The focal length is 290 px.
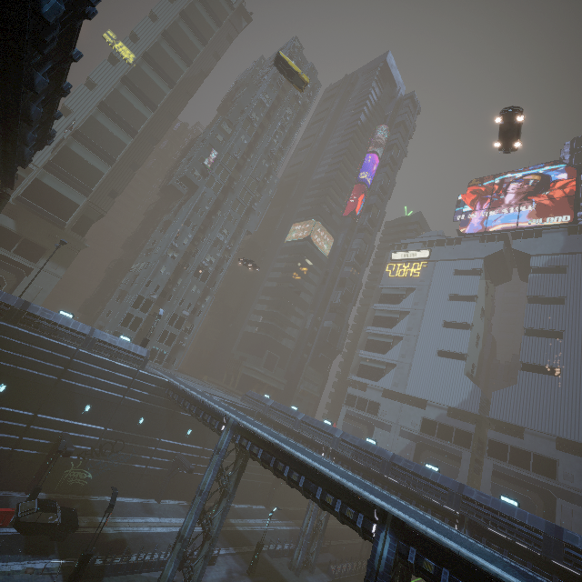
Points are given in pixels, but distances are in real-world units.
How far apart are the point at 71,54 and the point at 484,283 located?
68906mm

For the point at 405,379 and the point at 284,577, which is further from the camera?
the point at 405,379

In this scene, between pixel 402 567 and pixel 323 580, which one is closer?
pixel 402 567

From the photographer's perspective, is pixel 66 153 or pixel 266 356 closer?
pixel 66 153

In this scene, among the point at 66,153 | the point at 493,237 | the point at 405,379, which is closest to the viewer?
the point at 66,153

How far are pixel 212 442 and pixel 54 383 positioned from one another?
19278 mm

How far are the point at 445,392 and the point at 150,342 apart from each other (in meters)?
50.7

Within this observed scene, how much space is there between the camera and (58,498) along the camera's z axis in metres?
25.6

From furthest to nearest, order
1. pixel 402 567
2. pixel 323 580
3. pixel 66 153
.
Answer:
pixel 66 153 > pixel 323 580 > pixel 402 567

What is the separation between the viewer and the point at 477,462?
1895 inches

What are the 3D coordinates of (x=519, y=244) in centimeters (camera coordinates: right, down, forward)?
(4391, -899, 5588)

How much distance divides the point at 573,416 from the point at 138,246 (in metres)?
76.4

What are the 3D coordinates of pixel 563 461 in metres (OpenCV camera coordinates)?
(36.09, 22.60, 38.56)

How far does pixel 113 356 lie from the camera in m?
29.5

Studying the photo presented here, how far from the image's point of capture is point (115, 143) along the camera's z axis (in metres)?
43.7

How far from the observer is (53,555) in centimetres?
1962

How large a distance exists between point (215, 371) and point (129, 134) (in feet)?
154

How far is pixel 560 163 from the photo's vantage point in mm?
58688

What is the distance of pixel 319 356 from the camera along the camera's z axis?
67.1 m

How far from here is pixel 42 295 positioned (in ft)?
131

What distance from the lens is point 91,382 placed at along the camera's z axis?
2773 cm

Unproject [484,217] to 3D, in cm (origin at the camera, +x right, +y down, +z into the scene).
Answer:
(4196, -1590, 6319)

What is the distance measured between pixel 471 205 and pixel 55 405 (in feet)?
263
